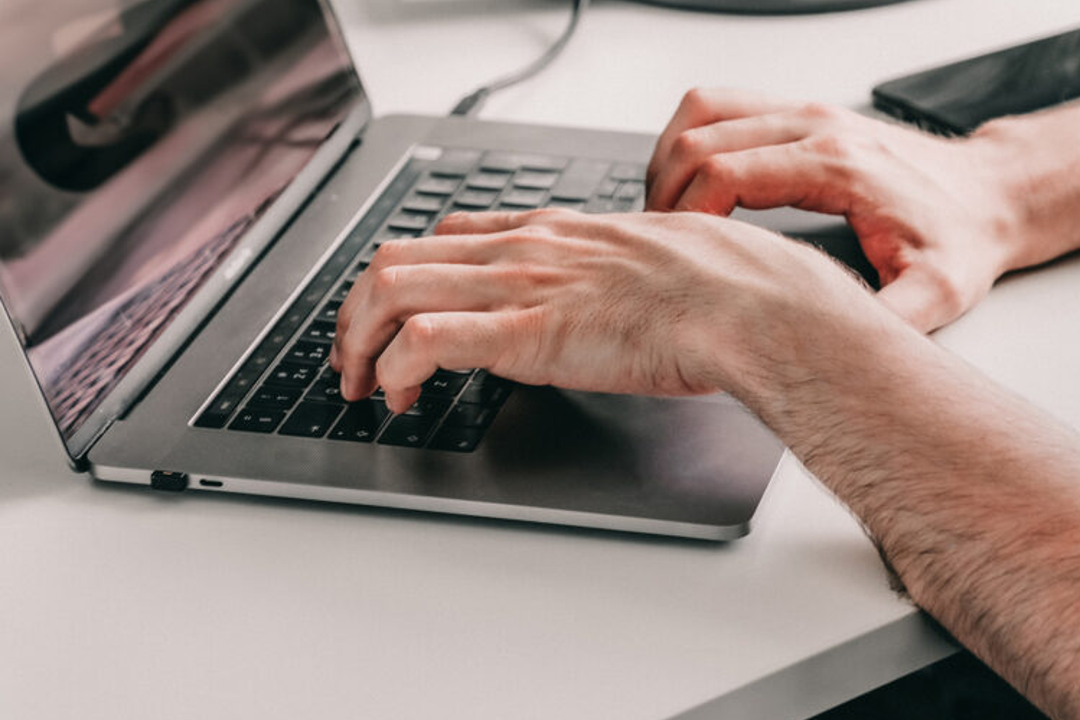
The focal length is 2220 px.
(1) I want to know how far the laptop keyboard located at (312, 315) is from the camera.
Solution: 795 millimetres.
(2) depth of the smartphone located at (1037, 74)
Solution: 936 millimetres.
